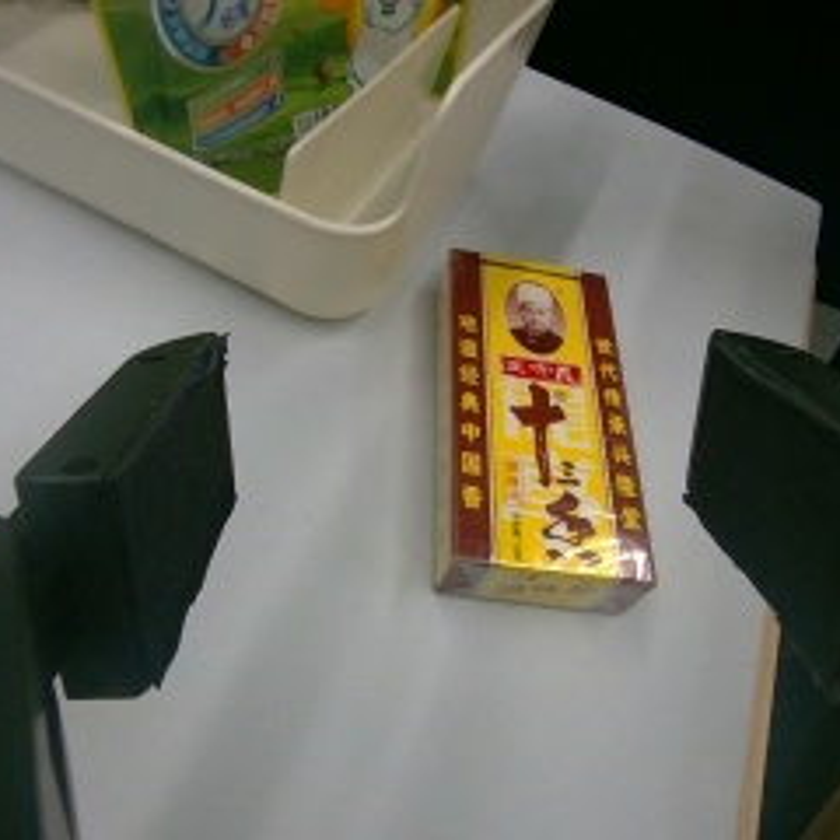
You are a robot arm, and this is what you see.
Measure the width of the box at pixel (544, 516) from the image. Use cm. Digits only. Answer: 6.1
Report the depth value at the box at pixel (544, 516). Use cm. Digits only. Answer: 21.4
